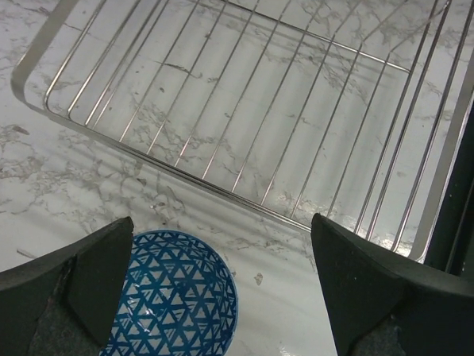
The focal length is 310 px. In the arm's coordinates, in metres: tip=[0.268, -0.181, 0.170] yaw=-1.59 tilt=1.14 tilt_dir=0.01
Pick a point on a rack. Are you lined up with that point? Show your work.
Rack: pixel (279, 102)
Where the gripper would land if lowered straight down: (233, 245)
Offset right in the image ≈ 0.052 m
Offset up in the image ≈ 0.152 m
Image right, in the arm's axes = (cos(yaw), sin(yaw)) = (cos(-1.59), sin(-1.59)) = (-0.019, -1.000)
Image up, in the arm's axes = (-sin(yaw), cos(yaw)) = (1.000, -0.019)
Move = offset right · image right + offset up · image up = 0.052 · (-0.019, -1.000) + 0.152 · (1.000, -0.019) = (0.151, -0.055) m
Target = tip + move = (0.268, -0.181) + (0.151, -0.055) = (0.419, -0.236) m
Distance to move = √(0.151² + (-0.055)²) = 0.161 m
Lined up (within 0.02 m)? 0.161 ≥ 0.02, so no
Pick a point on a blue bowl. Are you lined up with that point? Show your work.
Blue bowl: pixel (176, 318)
Where the gripper would land if lowered straight down: (233, 245)
Offset right in the image ≈ -0.051 m
Offset up in the image ≈ -0.065 m
Image right, in the arm's axes = (cos(yaw), sin(yaw)) = (cos(-1.59), sin(-1.59)) = (-0.019, -1.000)
Image up, in the arm's axes = (-sin(yaw), cos(yaw)) = (1.000, -0.019)
Move = offset right · image right + offset up · image up = -0.051 · (-0.019, -1.000) + (-0.065) · (1.000, -0.019) = (-0.064, 0.052) m
Target = tip + move = (0.268, -0.181) + (-0.064, 0.052) = (0.204, -0.129) m
Distance to move = √((-0.064)² + 0.052²) = 0.082 m
Lined up (within 0.02 m)? 0.082 ≥ 0.02, so no
